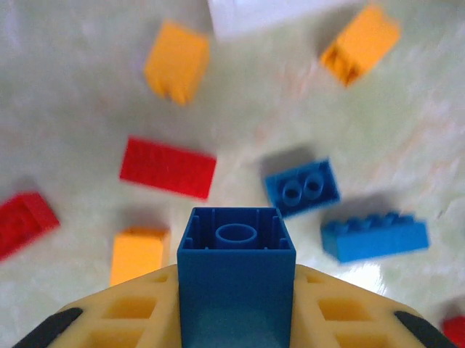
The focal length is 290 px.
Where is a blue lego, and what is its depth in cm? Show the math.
Position in the image: (236, 251)
Edges: (178, 277), (293, 277)
Span in pixels = 293 - 178 = 115 px
Physical span ≈ 2.9 cm
Distance = focal length * physical span / span in pixels = 290 * 2.9 / 115 = 7.3 cm
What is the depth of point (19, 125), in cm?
21.2
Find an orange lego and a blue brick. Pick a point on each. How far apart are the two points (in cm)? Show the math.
Orange lego: at (176, 63), depth ≈ 18.6 cm
Blue brick: at (306, 188), depth ≈ 20.1 cm
Difference in the image plane ≈ 12.1 cm
Depth difference = 20.1 - 18.6 = 1.5 cm
Distance = sqrt(difference in the image plane^2 + depth difference^2) = sqrt(12.1^2 + 1.5^2) = 12.2 cm
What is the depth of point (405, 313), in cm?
6.1
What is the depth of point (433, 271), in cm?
22.5
